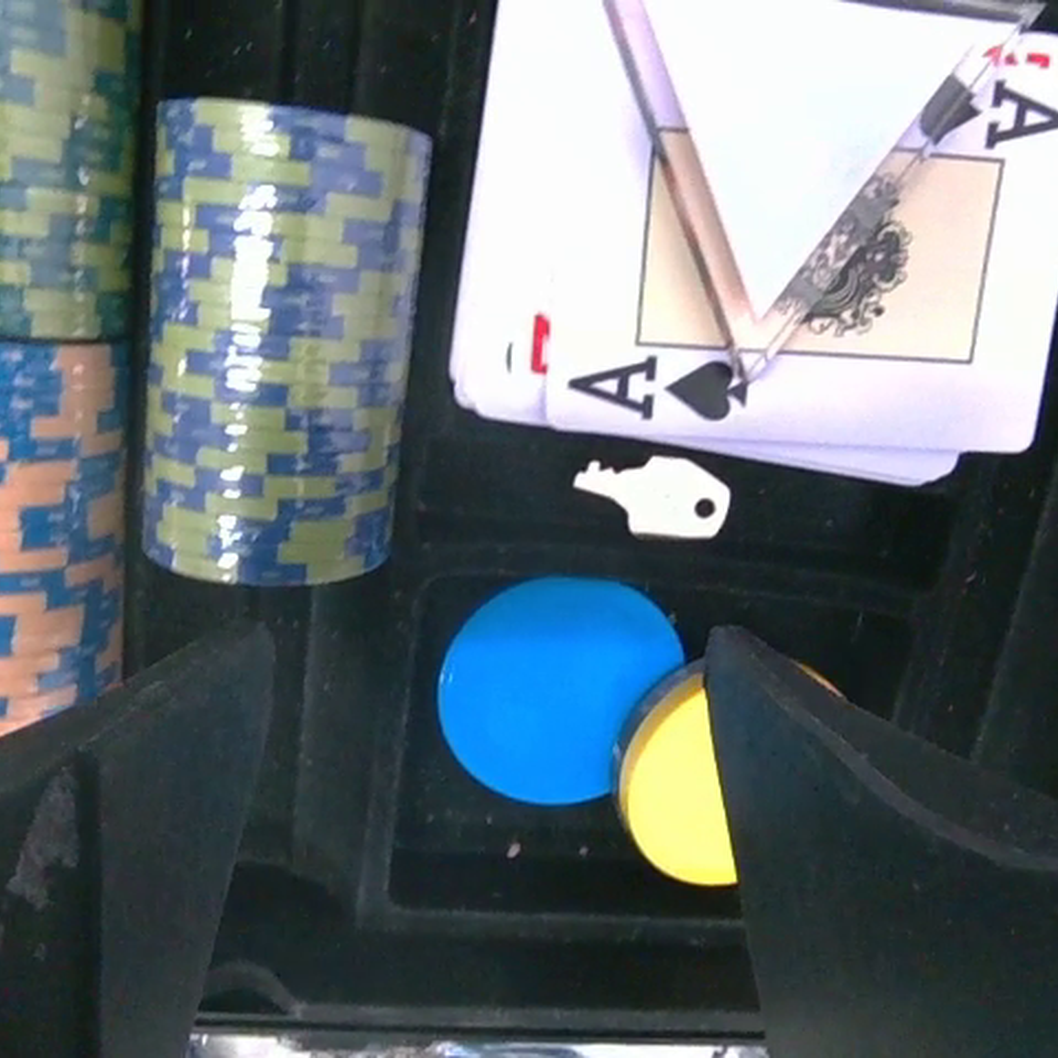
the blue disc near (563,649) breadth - 3.8 cm
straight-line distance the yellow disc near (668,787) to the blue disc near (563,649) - 3.4 cm
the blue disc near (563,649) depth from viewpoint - 18.5 cm
